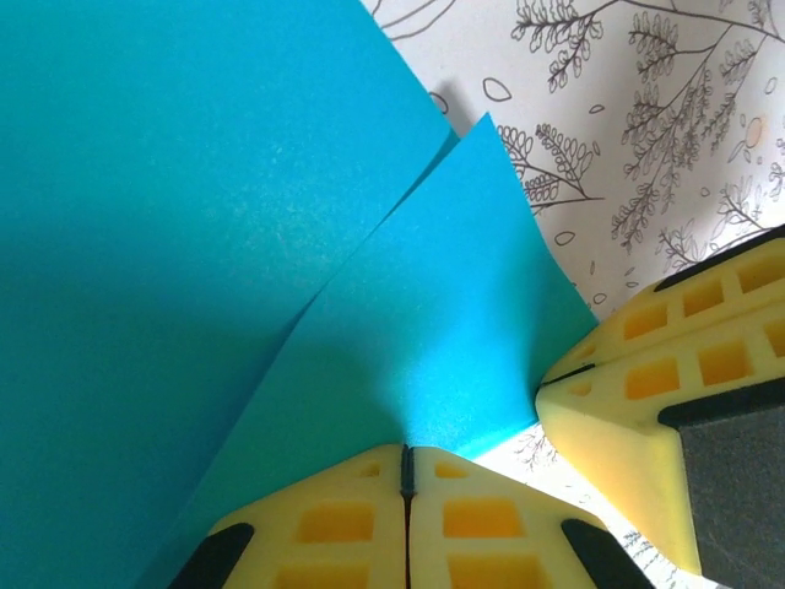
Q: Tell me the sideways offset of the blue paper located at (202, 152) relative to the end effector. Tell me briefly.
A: Roughly 2.6cm left.
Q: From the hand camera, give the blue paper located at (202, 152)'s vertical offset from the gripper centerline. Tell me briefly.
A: Just 6.2cm up.
